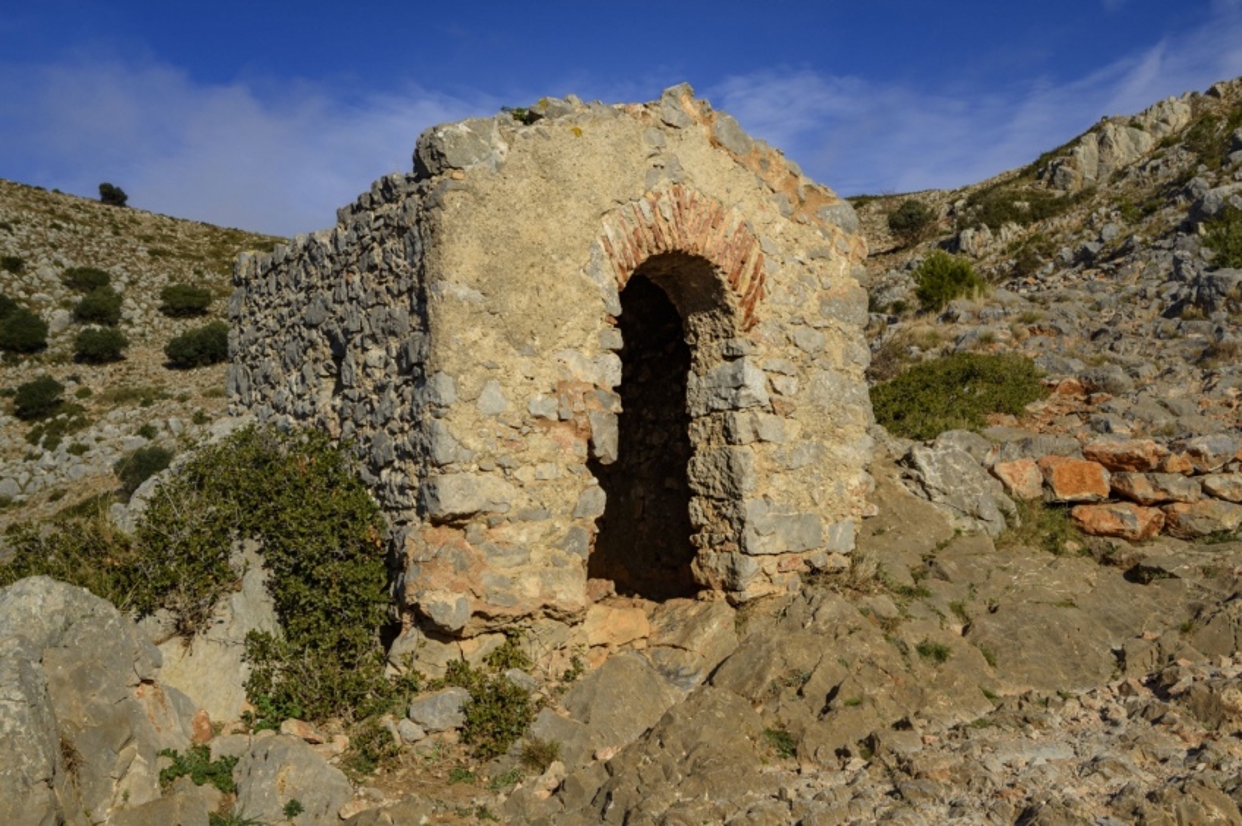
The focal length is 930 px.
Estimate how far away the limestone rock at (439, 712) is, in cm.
585.9
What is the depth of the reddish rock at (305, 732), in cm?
571.7
